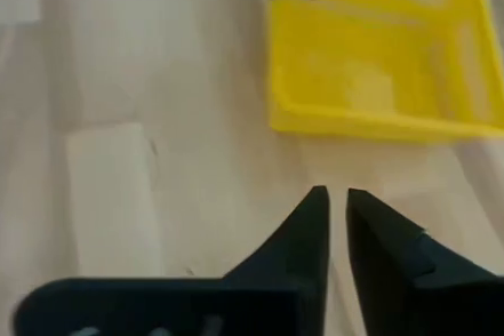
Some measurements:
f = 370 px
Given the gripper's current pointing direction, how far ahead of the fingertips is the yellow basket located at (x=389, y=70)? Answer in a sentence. Ignoring sideways offset, the yellow basket located at (x=389, y=70) is ahead of the fingertips along the tool axis by 18.9 centimetres.
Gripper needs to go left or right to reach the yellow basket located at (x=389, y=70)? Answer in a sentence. From the hand's current position, the yellow basket located at (x=389, y=70) is to the right.
